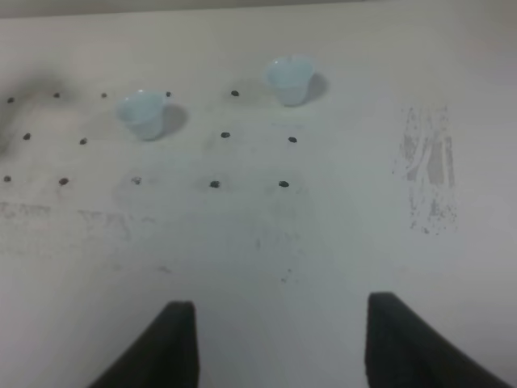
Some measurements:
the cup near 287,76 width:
4.9 cm.
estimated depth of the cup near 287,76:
55.3 cm.
